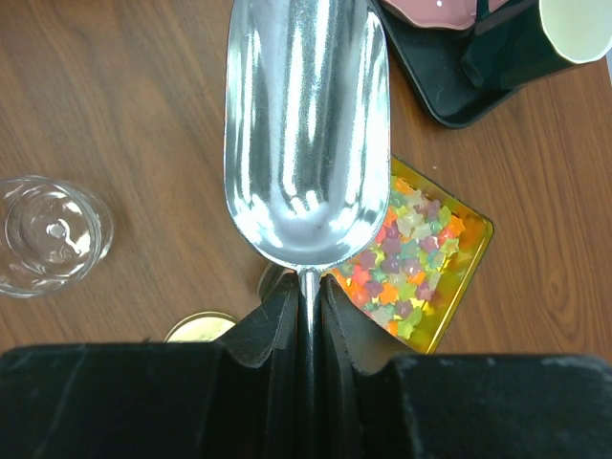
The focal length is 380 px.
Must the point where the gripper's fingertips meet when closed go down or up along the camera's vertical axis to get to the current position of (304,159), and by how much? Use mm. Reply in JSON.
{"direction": "up", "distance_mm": 42}

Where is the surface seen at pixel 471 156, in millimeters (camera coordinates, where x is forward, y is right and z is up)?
(408, 172, 86)

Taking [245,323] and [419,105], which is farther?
[419,105]

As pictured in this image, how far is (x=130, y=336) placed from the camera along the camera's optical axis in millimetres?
328

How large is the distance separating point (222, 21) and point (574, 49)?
0.291 metres

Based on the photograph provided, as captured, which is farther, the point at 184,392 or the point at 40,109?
the point at 40,109

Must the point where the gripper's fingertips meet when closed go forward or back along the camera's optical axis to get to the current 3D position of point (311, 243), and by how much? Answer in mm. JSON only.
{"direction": "back", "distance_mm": 27}

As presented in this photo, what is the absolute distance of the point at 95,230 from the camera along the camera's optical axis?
312 mm

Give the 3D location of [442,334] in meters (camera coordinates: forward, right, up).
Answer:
(0.364, 0.125, -0.096)

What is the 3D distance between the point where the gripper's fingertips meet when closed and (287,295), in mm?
34

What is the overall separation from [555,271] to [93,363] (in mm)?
526

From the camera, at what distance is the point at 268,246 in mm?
120

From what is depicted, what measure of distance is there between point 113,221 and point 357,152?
0.267 meters

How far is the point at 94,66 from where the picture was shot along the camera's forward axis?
0.303 m

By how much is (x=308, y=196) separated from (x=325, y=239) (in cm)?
1.5

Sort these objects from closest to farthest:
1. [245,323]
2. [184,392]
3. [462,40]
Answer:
[184,392] → [245,323] → [462,40]

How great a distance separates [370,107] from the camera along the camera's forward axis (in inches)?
5.03

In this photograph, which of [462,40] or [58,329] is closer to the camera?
[58,329]

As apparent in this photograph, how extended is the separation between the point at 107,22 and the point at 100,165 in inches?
4.58

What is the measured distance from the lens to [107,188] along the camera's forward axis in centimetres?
31.3

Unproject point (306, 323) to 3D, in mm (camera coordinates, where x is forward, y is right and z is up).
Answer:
(108, -2, -25)

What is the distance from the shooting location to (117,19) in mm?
305

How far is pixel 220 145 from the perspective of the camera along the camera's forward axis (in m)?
0.335

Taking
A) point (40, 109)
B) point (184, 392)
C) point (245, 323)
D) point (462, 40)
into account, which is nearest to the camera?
point (184, 392)

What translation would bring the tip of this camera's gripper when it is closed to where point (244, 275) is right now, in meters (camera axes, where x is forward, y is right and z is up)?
(0.202, -0.063, -0.020)

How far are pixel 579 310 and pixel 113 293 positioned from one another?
532 millimetres

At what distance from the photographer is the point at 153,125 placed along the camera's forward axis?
0.319 meters
